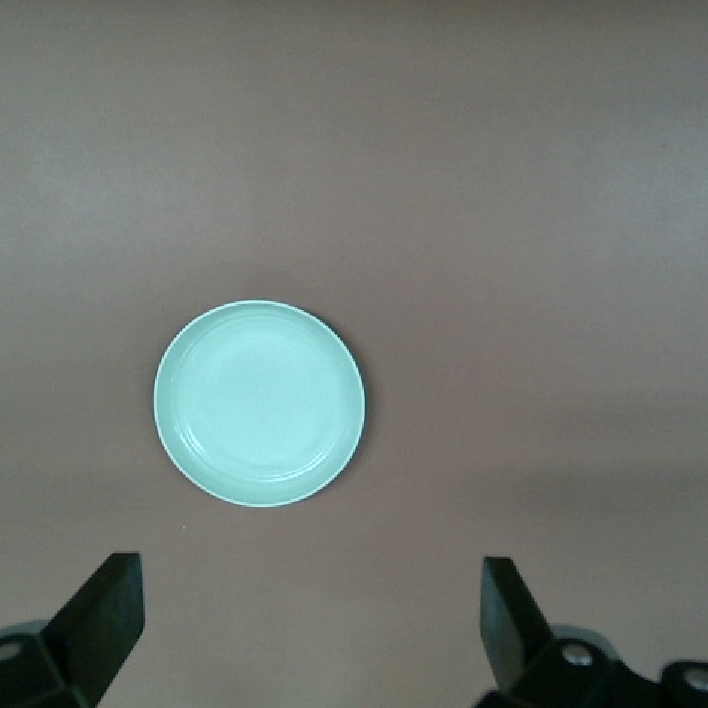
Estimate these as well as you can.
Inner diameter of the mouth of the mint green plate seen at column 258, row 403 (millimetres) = 189
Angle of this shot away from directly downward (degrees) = 8
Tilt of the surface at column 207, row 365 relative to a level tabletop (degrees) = 13
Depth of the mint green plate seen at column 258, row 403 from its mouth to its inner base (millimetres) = 19
